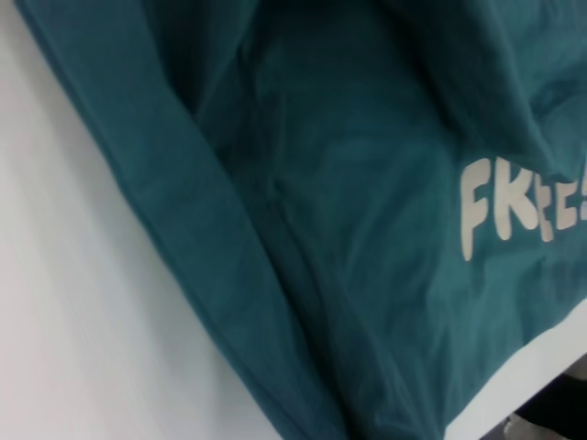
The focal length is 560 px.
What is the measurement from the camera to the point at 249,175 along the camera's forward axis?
22.2cm
